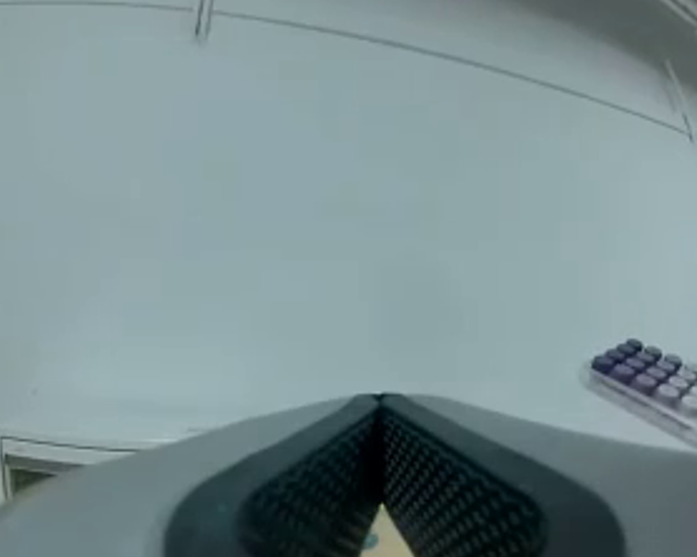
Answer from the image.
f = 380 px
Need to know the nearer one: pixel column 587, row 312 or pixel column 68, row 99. Going with pixel column 68, row 99.
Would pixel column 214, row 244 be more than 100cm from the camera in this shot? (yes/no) No.
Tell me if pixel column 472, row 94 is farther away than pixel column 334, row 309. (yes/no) Yes.
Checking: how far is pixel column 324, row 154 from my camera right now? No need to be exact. Around 96cm.
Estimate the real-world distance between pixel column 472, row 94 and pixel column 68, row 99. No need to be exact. Estimated: 123cm.
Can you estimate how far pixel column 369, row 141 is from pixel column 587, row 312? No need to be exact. 90cm
